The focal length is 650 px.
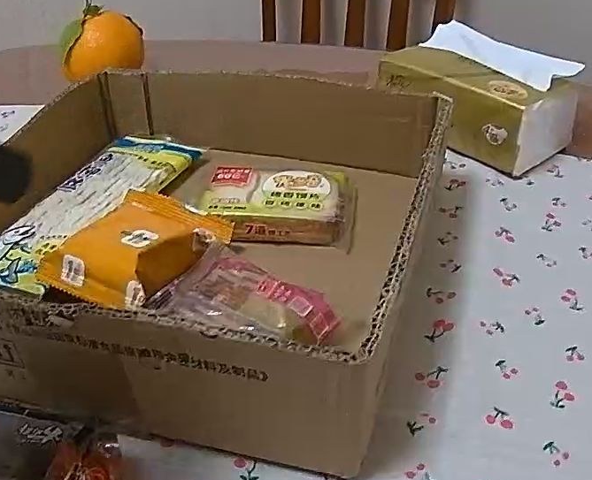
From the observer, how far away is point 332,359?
22.3 centimetres

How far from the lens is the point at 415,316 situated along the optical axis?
1.148ft

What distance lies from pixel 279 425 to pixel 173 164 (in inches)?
9.16

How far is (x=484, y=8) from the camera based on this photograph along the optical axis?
1224 millimetres

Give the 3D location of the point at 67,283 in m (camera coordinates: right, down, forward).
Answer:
(-0.114, 0.018, 0.318)

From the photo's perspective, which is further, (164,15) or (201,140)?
(164,15)

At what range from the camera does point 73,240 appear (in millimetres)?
330

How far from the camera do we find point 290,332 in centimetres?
29.2

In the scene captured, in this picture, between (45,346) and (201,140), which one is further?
(201,140)

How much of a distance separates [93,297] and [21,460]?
90mm

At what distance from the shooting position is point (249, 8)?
135.3 cm

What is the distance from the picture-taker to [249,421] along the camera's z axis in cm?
25.6

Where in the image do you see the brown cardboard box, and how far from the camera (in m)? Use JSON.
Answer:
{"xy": [248, 390], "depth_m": 0.244}

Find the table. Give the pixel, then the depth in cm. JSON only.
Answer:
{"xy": [566, 328], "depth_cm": 34.3}

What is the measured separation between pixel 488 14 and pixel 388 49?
0.715 feet

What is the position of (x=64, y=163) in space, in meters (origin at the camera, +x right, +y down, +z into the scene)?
(-0.160, -0.058, 0.440)

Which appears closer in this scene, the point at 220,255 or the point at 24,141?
the point at 220,255

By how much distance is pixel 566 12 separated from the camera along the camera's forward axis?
1.177 metres

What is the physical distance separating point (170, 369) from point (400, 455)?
109 mm
